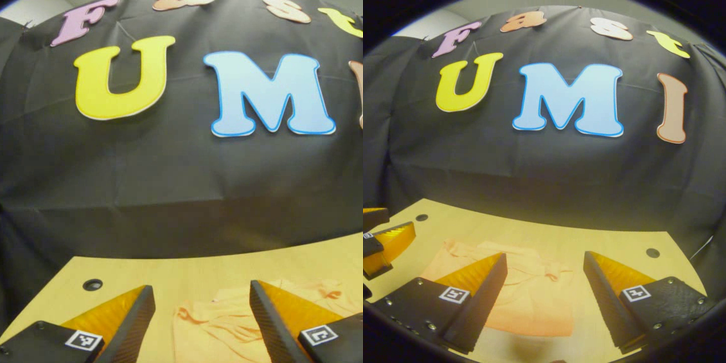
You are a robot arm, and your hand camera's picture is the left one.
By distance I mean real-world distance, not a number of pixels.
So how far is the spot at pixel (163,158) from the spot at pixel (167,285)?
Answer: They're about 38.3 cm apart.
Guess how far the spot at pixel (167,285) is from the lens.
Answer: 43.2 cm, roughly.
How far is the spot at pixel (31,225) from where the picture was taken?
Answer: I'd say 63.8 cm.
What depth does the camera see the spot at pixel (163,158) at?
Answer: It's roughly 57.9 cm from the lens.
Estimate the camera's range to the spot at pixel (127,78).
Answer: Somewhere near 60.4 cm.
